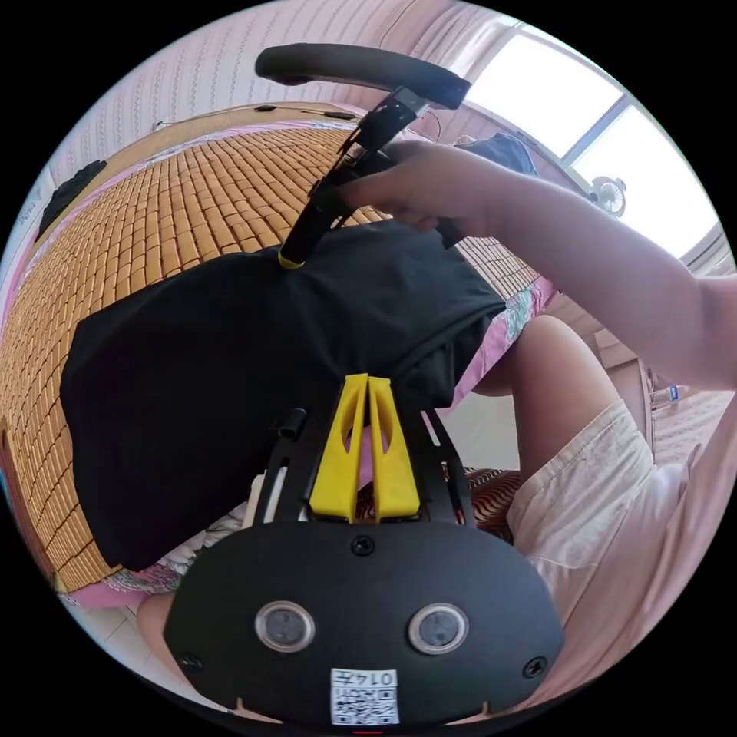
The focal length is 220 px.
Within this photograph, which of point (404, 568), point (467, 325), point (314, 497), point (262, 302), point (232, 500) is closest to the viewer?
point (404, 568)

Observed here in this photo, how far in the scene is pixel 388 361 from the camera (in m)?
0.200

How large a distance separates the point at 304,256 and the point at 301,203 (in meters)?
0.169

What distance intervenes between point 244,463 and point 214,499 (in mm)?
41

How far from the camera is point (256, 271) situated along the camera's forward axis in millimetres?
186

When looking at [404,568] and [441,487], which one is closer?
[404,568]

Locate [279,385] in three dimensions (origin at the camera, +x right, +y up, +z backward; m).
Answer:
(-0.074, -0.008, -0.168)

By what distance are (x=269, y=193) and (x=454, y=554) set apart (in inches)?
17.08

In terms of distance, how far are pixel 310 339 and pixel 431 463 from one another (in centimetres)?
15.0

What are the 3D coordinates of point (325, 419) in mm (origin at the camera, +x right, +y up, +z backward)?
(-19, -19, -90)

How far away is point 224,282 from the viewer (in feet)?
0.565

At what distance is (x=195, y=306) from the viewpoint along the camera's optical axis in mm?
159

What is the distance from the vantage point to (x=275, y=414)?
16.1 cm

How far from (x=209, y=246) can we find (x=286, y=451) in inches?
10.32

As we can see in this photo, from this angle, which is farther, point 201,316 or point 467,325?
point 467,325

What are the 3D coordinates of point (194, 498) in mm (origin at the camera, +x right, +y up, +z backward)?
(-137, -96, -118)

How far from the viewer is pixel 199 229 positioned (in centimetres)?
18.9

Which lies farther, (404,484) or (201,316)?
(201,316)

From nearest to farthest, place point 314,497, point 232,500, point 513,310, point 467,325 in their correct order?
point 314,497, point 232,500, point 467,325, point 513,310

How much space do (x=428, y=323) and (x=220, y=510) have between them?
0.265 m

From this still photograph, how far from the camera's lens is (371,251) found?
9.45 inches

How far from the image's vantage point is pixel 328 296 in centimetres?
20.3

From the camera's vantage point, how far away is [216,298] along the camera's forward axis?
0.548 feet
